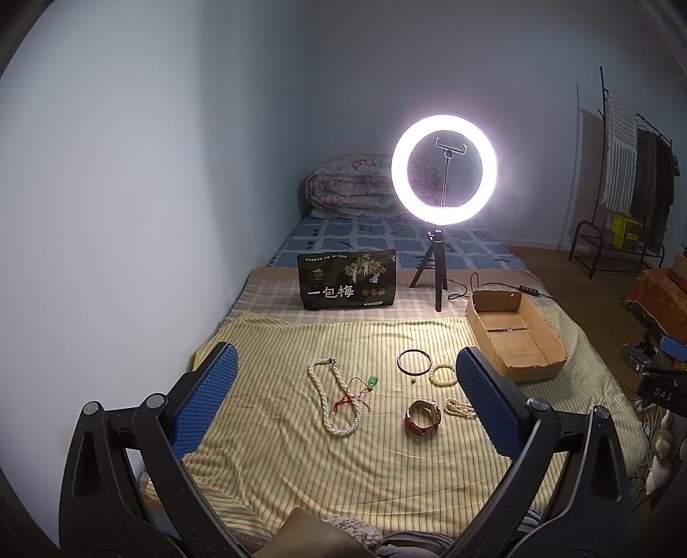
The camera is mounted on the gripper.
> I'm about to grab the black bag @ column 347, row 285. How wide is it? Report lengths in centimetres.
14.3 cm
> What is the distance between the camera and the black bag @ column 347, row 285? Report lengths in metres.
0.645 m from the camera.
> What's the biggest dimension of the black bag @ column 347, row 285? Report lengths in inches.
Estimated 9.4 in.
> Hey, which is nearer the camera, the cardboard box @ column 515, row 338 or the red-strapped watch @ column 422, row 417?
The red-strapped watch is closest.
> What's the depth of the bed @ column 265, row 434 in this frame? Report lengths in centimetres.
That's 35.6 cm.
